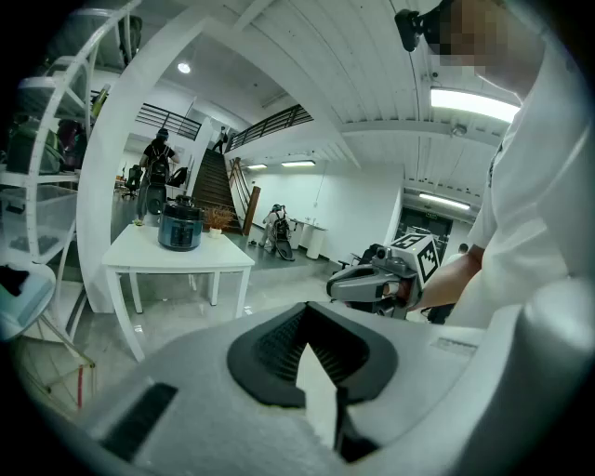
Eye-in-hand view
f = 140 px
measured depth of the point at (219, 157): 5.1 meters
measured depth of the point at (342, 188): 3.3 meters
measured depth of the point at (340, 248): 3.2 meters
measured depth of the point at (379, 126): 1.6 meters
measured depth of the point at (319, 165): 3.8 meters
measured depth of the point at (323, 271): 3.3 meters
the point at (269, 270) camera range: 2.0 meters
